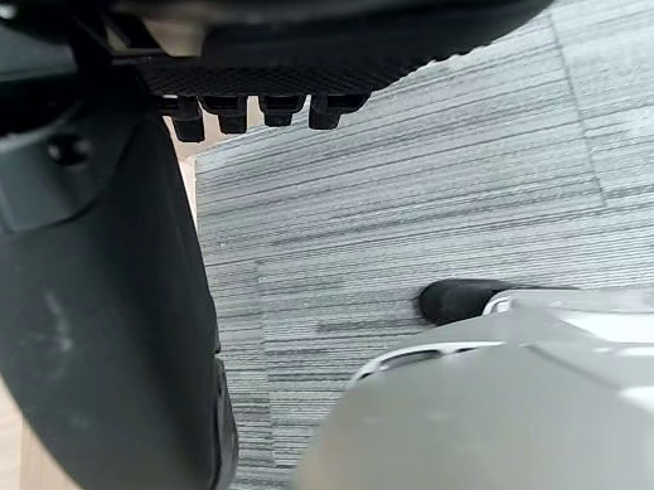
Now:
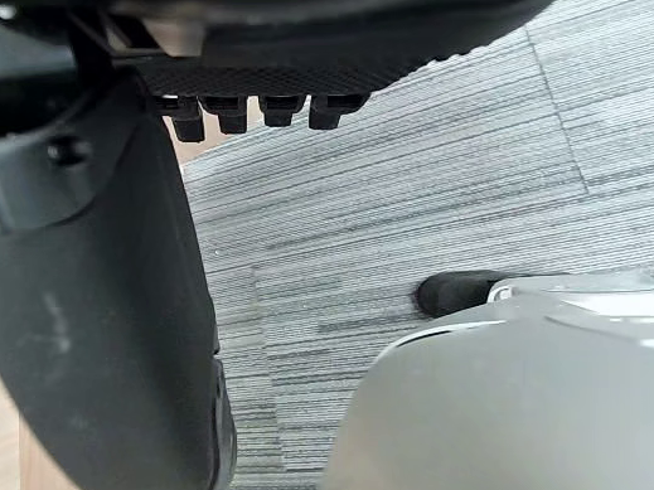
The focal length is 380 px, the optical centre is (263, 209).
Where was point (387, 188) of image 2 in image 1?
[397, 189]
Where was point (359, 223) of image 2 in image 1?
[366, 224]
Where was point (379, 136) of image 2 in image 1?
[393, 136]
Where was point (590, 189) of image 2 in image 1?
[608, 202]
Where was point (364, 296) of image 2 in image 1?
[366, 298]
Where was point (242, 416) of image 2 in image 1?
[237, 409]
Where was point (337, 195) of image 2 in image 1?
[345, 194]
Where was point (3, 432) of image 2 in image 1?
[7, 406]
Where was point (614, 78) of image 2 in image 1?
[644, 87]
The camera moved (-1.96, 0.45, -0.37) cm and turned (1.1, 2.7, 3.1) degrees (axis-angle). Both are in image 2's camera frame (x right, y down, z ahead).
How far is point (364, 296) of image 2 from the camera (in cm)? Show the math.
In image 1: (366, 298)
Lens distortion: small
Without the rotation = (366, 298) rotated by (-1.1, -2.7, -3.1) degrees = (352, 299)
Disparity in x = 352 - 364 = -12 px
Pixels from centre = 352 - 263 = 89 px
Depth = (focal length · move right - pixels from centre · move ahead) / disparity = (380 · (-1.96) - 89 · (-0.37)) / (-12) = (-744.8 - (-32.93)) / (-12) = -711.87 / (-12) = 59.3 cm
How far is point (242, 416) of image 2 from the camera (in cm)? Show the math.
In image 1: (237, 409)
Lens distortion: small
Without the rotation = (237, 409) rotated by (-1.1, -2.7, -3.1) degrees = (230, 421)
Disparity in x = 230 - 242 = -12 px
Pixels from centre = 230 - 263 = -33 px
Depth = (focal length · move right - pixels from centre · move ahead) / disparity = (380 · (-1.96) - (-33) · (-0.37)) / (-12) = (-744.8 - 12.21) / (-12) = -757.01 / (-12) = 63.1 cm
